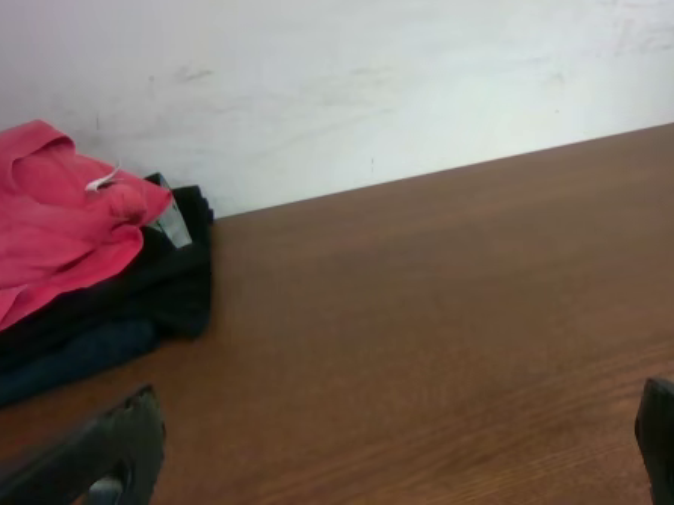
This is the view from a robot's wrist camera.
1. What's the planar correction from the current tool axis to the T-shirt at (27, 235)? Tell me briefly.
Move 28.3 centimeters left and 9.0 centimeters down.
